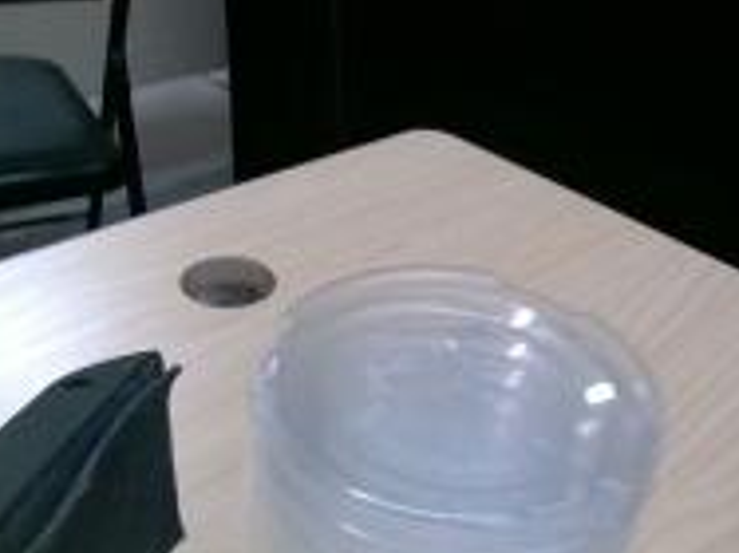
What's farther from the viewpoint: the surface at 258,337 or the surface at 361,254? The surface at 361,254.
Which one is closer up, the surface at 171,116 or the surface at 594,400? The surface at 594,400.
Which is the more faraway one, the surface at 187,25 or the surface at 9,140? The surface at 187,25.
